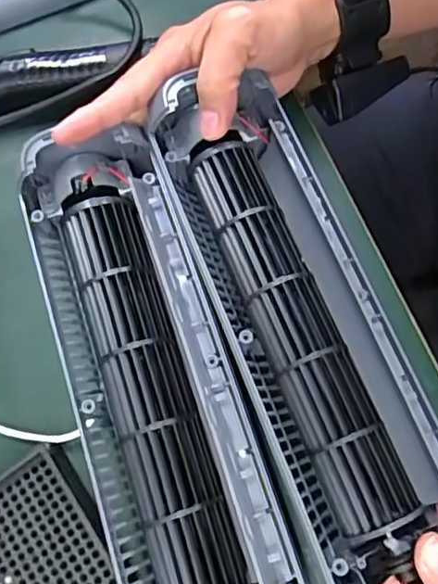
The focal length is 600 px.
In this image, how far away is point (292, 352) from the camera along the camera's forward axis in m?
0.32

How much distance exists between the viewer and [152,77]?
341 mm

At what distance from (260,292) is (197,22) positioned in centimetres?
16.7

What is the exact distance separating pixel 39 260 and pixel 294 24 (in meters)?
0.21

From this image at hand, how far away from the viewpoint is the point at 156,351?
332mm

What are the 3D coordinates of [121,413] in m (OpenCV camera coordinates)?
(-0.051, 0.064, 0.323)

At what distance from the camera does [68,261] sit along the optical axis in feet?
1.22

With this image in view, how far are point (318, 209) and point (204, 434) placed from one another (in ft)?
0.47

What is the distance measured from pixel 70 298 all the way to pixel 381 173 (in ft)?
1.10

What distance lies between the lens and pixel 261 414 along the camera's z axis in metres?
0.33

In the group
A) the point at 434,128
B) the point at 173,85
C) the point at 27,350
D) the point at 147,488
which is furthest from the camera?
the point at 434,128

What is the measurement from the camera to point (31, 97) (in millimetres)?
424

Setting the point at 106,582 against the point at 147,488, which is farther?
the point at 106,582

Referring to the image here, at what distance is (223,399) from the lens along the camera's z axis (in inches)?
12.50

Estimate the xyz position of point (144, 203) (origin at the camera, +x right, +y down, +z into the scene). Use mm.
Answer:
(-44, -53, 351)

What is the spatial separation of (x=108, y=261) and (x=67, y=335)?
50mm

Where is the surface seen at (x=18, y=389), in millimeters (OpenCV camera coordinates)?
(-126, 61, 385)

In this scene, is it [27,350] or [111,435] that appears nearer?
[111,435]

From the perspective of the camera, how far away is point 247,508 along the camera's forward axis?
0.29m

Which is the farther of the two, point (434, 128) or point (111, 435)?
point (434, 128)

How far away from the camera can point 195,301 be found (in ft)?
1.11

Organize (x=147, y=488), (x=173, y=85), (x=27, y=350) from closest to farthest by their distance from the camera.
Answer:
(x=147, y=488) → (x=173, y=85) → (x=27, y=350)

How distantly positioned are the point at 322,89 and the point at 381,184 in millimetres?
167
